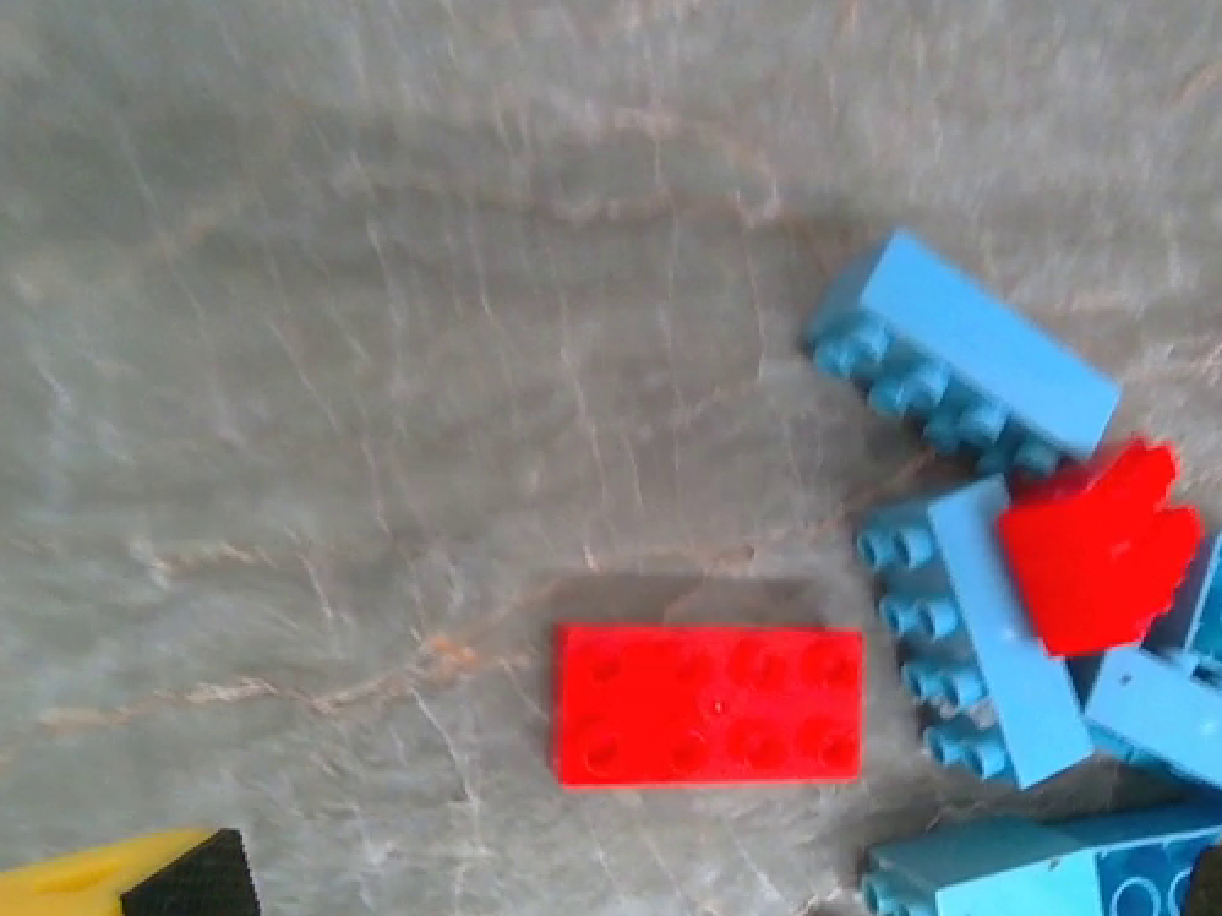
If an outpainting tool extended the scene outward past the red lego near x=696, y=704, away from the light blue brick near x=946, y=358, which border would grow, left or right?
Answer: Left
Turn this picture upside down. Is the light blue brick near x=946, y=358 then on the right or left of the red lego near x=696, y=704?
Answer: Left
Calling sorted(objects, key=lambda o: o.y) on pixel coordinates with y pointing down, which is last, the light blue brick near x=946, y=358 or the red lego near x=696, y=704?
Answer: The red lego
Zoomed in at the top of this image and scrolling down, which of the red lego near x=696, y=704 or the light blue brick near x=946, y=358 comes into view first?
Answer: The light blue brick
